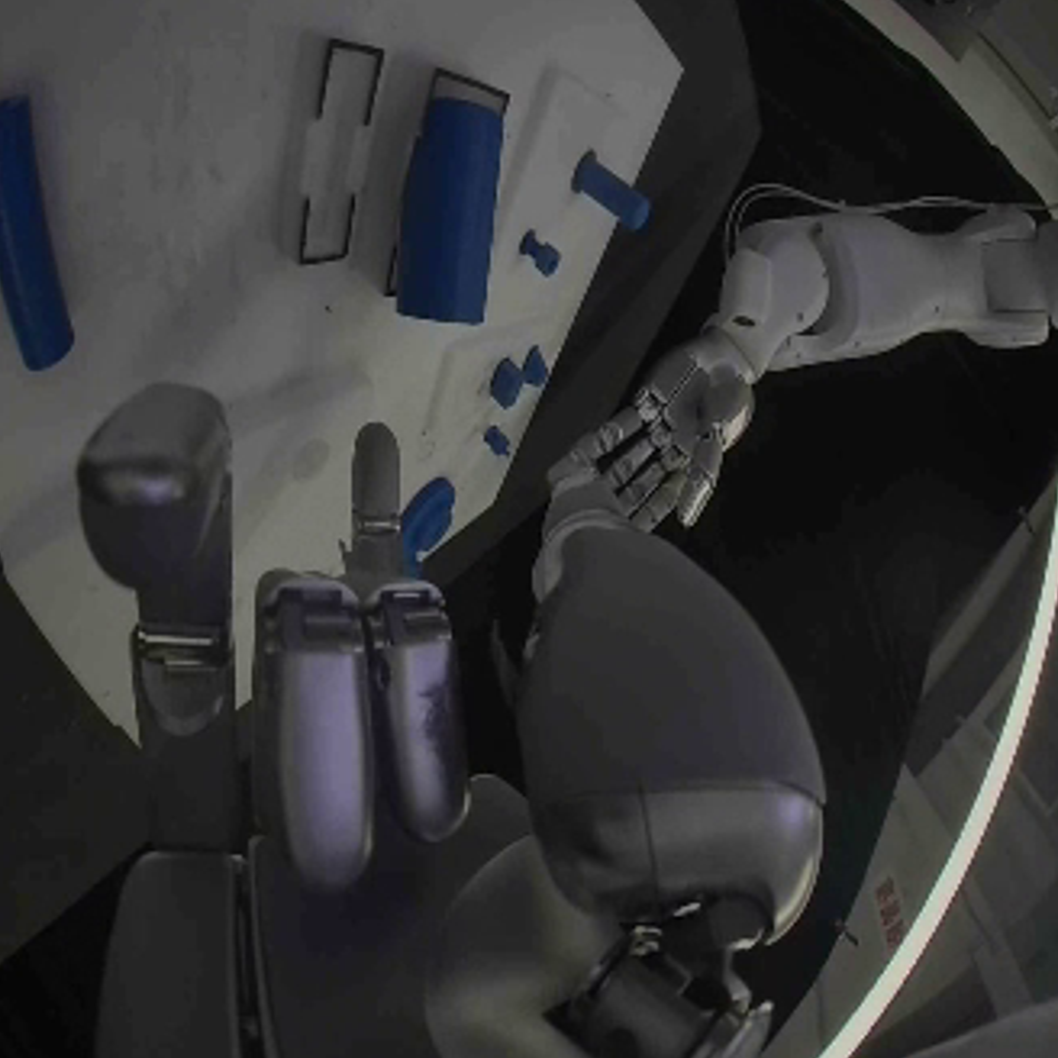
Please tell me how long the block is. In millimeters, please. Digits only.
69

